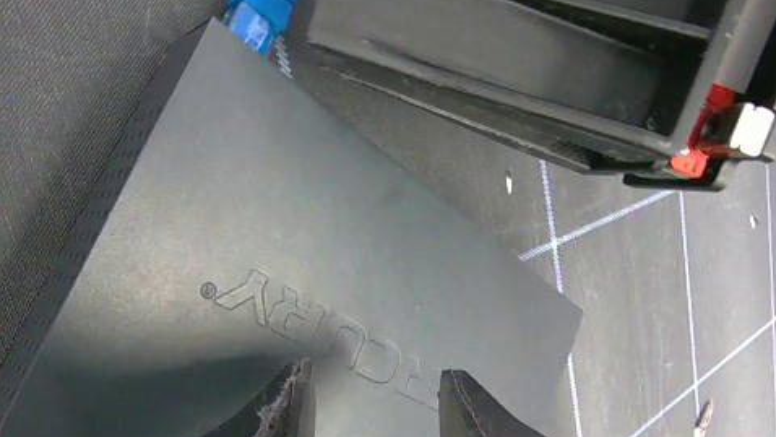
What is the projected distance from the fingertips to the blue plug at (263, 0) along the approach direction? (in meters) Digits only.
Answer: 0.071
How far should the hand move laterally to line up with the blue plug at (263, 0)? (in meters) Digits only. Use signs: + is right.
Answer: -0.026
